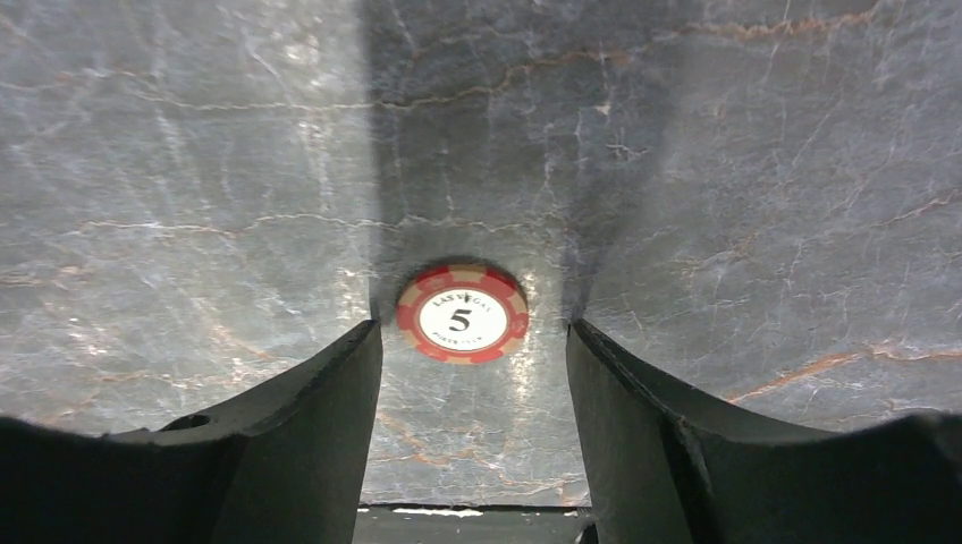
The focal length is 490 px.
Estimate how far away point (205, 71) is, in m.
0.104
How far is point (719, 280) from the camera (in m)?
0.140
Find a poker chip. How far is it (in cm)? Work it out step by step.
Location: (462, 305)
Edge pixels: (397, 314), (528, 314)
Size in pixels = 528 − 397 = 131 px
Actual size ≈ 3.9 cm
Depth = focal length × actual size / size in pixels = 490 × 3.9 / 131 = 14.6 cm
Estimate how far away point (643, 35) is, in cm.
9.8
